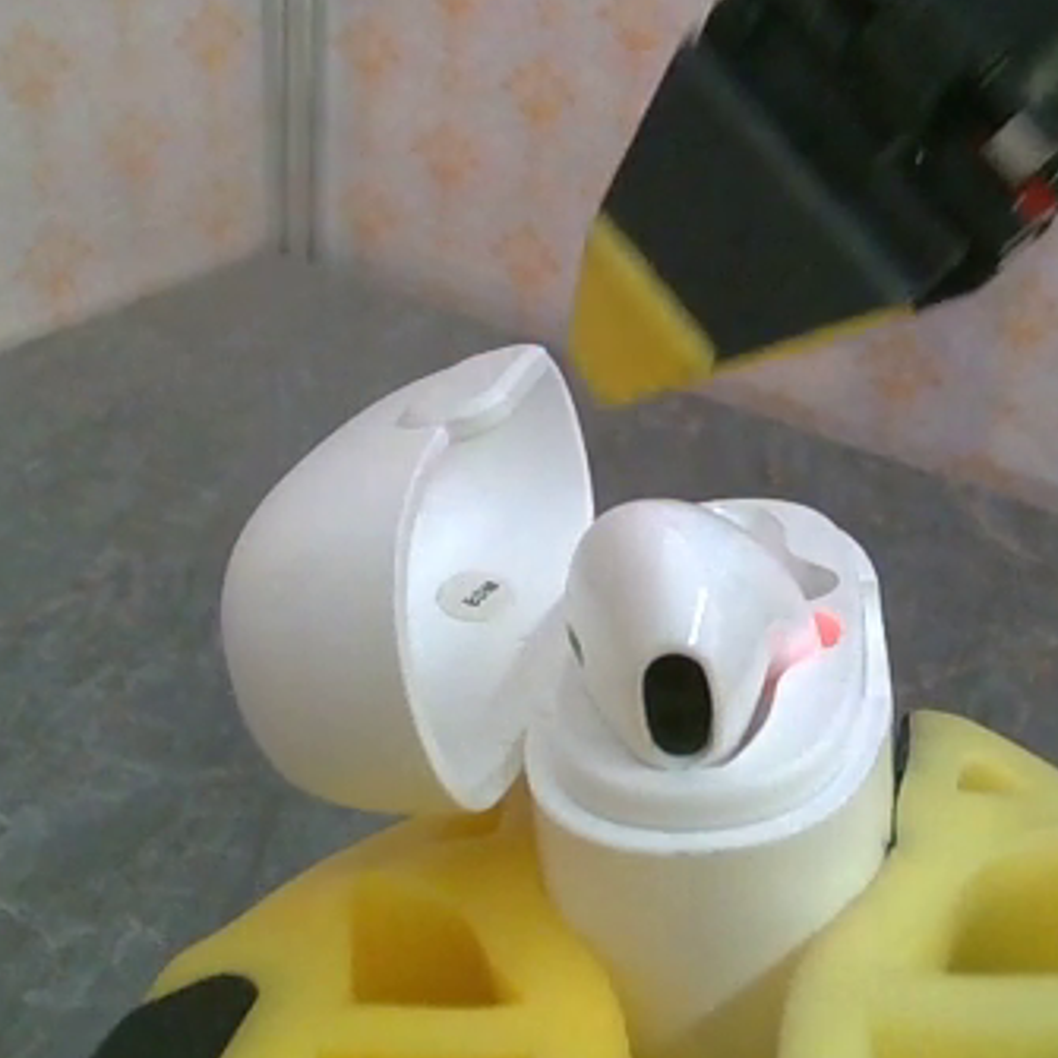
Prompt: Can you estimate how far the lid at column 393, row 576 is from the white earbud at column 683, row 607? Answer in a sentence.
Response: They're about 0.015 metres apart.

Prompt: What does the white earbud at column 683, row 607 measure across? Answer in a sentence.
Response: I'd say 0.013 metres.

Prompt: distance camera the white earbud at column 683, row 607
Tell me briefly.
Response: Maybe 0.065 metres.

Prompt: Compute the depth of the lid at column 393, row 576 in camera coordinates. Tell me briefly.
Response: Looks like 0.064 metres.

